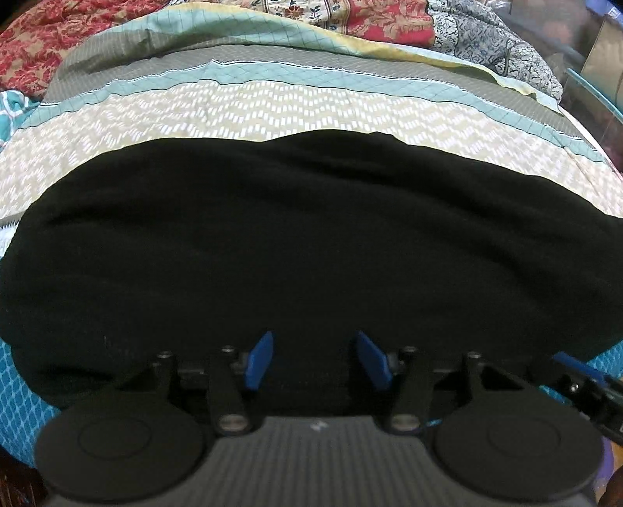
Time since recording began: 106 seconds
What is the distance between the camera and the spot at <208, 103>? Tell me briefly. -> Roughly 31.1 centimetres from the viewpoint.
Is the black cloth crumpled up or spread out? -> The black cloth is spread out, with some soft wrinkles.
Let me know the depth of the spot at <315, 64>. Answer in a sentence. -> Its depth is about 41.6 centimetres.
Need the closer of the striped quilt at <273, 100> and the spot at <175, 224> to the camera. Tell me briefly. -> The spot at <175, 224>.
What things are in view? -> Black cloth, patterned patchwork bedding, plastic bins, gripper
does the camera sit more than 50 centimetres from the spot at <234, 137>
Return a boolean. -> False
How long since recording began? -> It has been 106 seconds since recording began.
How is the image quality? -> The image is a bit soft, but the main things are easy to make out.
